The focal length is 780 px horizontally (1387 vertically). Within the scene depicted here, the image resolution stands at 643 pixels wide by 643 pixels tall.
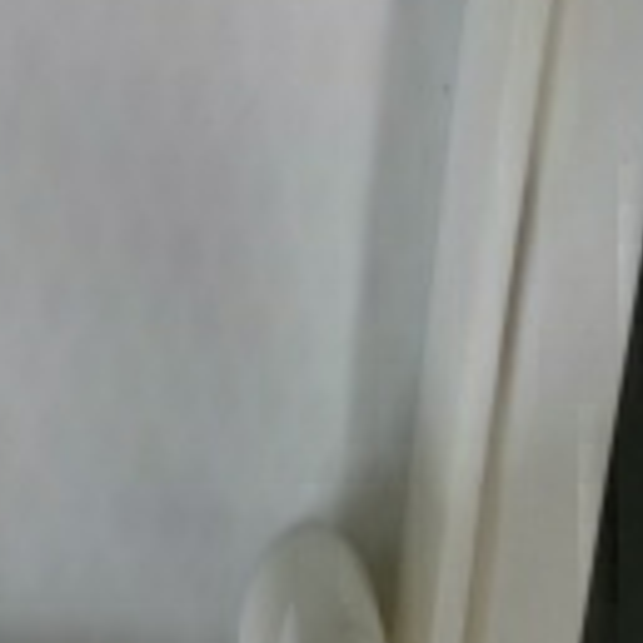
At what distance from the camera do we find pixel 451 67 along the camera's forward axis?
6.50 inches

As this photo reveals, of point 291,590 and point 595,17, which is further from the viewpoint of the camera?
point 291,590

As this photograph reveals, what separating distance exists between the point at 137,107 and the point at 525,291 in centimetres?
7.9

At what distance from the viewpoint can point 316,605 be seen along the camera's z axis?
157mm

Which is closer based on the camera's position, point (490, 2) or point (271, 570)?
point (490, 2)

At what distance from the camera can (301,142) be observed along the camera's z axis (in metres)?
0.164

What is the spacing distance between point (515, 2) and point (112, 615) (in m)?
0.112

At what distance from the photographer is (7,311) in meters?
0.161

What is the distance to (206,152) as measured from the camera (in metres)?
0.161

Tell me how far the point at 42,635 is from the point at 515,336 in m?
0.109

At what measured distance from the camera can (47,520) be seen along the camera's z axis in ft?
0.556

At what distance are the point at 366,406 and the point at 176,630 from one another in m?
0.052

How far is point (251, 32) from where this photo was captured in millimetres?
159

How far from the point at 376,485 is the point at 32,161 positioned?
0.272 ft

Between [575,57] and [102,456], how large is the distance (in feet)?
0.345

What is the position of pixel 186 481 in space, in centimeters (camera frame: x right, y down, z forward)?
(-3.0, 2.0, 17.2)

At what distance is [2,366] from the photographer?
16.3 cm

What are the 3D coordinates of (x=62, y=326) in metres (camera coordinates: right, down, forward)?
(-0.054, 0.001, 0.163)

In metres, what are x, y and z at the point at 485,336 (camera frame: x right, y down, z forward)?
(0.031, 0.002, 0.147)

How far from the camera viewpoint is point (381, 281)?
0.171 metres
